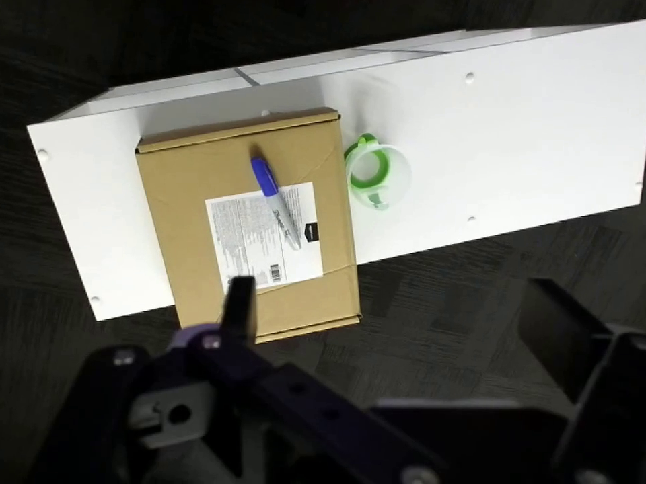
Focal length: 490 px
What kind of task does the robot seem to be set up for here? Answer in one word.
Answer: Grasping
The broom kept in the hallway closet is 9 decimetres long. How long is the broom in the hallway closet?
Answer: 9 decimetres
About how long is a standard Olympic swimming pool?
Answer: 50 metres
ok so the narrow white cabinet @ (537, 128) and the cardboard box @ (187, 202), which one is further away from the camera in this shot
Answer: narrow white cabinet
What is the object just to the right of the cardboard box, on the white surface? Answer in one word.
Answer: Cup
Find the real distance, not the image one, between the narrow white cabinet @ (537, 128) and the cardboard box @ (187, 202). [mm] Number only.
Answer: 535
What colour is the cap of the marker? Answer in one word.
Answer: Blue
